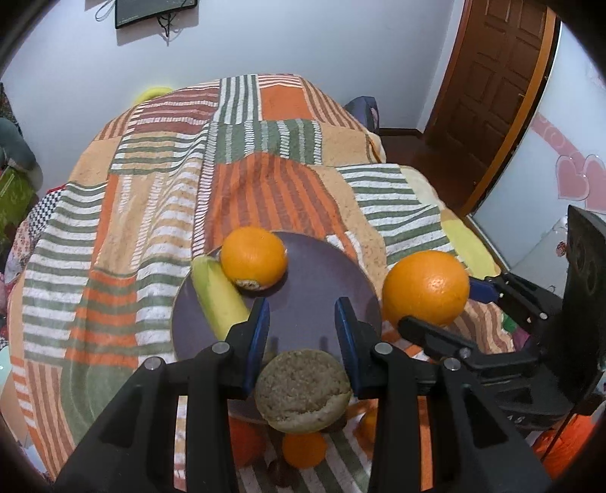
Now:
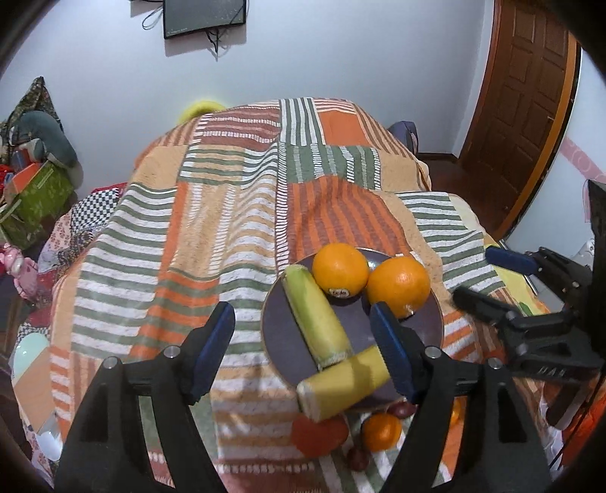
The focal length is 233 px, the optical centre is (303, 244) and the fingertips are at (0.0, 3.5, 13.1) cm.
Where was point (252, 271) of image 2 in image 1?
[165, 265]
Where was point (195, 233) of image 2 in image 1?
[119, 228]
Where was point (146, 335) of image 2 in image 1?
[76, 338]
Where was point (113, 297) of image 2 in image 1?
[52, 302]
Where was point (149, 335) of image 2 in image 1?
[78, 338]
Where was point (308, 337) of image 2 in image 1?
[216, 335]
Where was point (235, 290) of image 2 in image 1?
[148, 286]
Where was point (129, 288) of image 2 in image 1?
[64, 291]
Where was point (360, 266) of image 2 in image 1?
[272, 253]
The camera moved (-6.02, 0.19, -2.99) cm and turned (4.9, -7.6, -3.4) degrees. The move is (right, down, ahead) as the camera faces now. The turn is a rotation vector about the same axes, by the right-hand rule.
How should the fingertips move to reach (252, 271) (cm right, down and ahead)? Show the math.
Same point in image 1: (165, 265)
Lens distortion: too large to triangulate
Estimated depth ≈ 26.0 cm
Right of the camera = (x - centre x) × depth / focal length = (252 - 303) × 26.0 / 233 = -5.7 cm
Down from the camera = (y - centre y) × depth / focal length = (271 - 244) × 26.0 / 233 = 3.0 cm
Offset = (right, down, depth) - fingertips = (-5.7, 3.0, 26.0) - (0.0, 3.5, 13.1) = (-5.7, -0.5, 12.9) cm
Would closing now pinch that exact spot? no
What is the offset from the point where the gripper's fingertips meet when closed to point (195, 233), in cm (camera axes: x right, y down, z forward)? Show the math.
Same point in image 1: (119, 228)
Lens distortion: too large to triangulate
Estimated depth ≈ 29.6 cm
Right of the camera ≈ -14.9 cm
Down from the camera ≈ -1.5 cm
Offset = (right, down, depth) - fingertips = (-14.9, -1.5, 29.6) - (0.0, 3.5, 13.1) = (-14.9, -5.0, 16.5) cm
Would closing now pinch that exact spot? no
